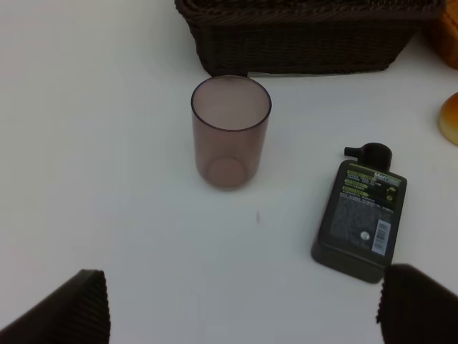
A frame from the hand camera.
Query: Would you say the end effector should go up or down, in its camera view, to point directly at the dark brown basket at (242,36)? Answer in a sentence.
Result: Go up.
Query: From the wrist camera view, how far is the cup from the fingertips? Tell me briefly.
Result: Estimated at 30.4 cm.
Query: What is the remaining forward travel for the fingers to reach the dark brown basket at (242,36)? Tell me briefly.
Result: 38.4 cm from the fingertips.
